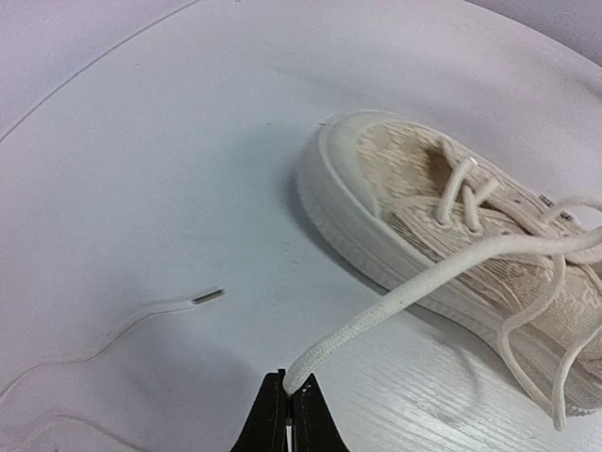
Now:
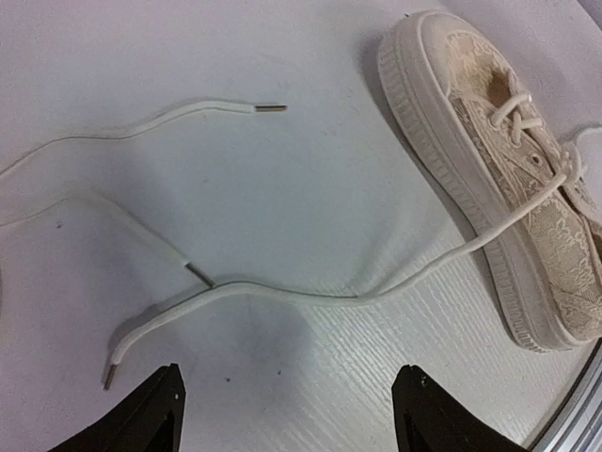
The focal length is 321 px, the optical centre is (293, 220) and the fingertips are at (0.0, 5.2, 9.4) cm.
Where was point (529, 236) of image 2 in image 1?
[533, 327]
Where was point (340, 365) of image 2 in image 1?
out of view
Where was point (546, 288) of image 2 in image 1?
[572, 364]
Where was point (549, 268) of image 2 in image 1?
[567, 345]
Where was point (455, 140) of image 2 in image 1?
[406, 261]
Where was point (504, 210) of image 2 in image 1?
[498, 314]
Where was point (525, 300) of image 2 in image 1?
[555, 379]
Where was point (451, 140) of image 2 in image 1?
[401, 263]
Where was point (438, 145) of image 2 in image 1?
[392, 271]
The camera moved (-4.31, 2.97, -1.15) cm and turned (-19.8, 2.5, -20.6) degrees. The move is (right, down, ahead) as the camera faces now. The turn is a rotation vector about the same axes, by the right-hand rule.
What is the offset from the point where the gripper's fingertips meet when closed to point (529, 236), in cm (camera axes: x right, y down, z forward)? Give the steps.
Same point in image 1: (533, 327)
Lens distortion: too large to triangulate
Depth ≈ 13.8 cm
Right of the camera ≈ 12.5 cm
Down from the camera ≈ 0.9 cm
From the fingertips = (right, down, depth) - fingertips = (12.5, 0.9, 13.8) - (0.0, 5.2, 9.4) = (12.5, -4.3, 4.4) cm
Between the fingers? no
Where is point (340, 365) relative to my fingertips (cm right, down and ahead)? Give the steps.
Same point in image 1: out of view, so can't triangulate
Depth ≈ 16.0 cm
Right of the camera ≈ 2.6 cm
Down from the camera ≈ 7.9 cm
From the fingertips = (right, down, depth) - fingertips = (2.6, 7.9, 16.0) - (0.0, 5.2, 9.4) = (2.6, 2.7, 6.6) cm
Between the fingers? no
